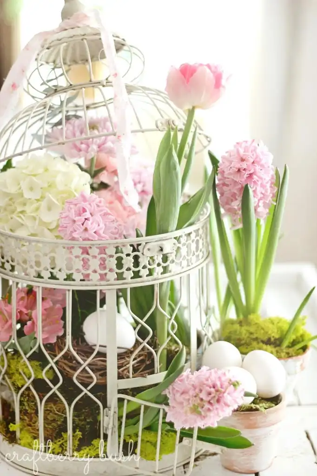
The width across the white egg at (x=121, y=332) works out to 4.4 cm.
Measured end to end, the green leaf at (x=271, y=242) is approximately 17.4 cm.
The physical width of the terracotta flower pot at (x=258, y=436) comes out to 6.5 cm.
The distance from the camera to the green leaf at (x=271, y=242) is 95.3 cm.
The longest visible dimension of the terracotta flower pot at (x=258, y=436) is 9.3 cm.
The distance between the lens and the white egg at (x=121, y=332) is 84.5 cm.
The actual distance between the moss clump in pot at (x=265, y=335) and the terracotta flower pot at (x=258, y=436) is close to 14.6 cm.
